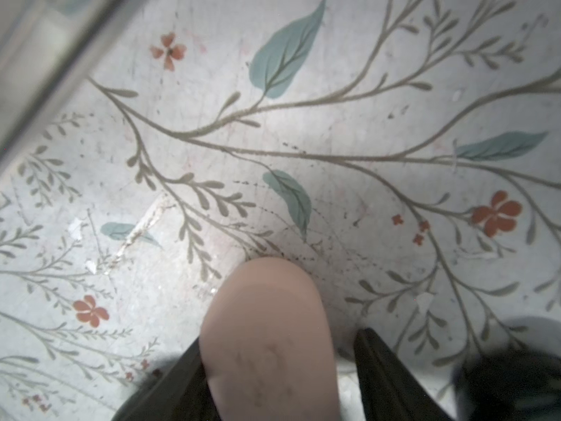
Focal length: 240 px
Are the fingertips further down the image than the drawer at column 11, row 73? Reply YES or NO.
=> YES.
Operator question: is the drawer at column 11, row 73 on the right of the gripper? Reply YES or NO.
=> NO
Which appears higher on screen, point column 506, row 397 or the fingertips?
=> The fingertips.
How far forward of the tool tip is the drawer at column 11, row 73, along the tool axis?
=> 3 cm forward.
